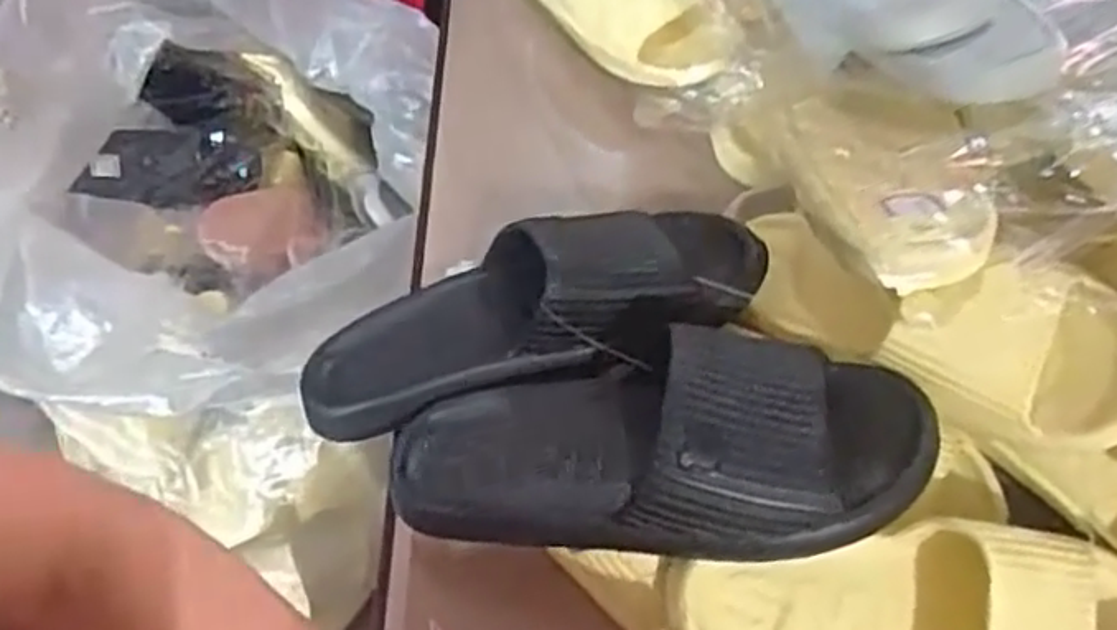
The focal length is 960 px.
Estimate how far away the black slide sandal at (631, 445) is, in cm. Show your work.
Edge pixels: (402, 428), (935, 465)
Actual size ≈ 27.8 cm
Size in pixels = sqrt((935 - 402)^2 + (465 - 428)^2) = 534 px
Depth = focal length * actual size / size in pixels = 960 * 27.8 / 534 = 50.0 cm
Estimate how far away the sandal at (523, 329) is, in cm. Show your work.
Edge pixels: (300, 384), (756, 239)
Actual size ≈ 28.7 cm
Size in pixels = sqrt((756 - 300)^2 + (384 - 239)^2) = 478 px
Depth = focal length * actual size / size in pixels = 960 * 28.7 / 478 = 57.6 cm
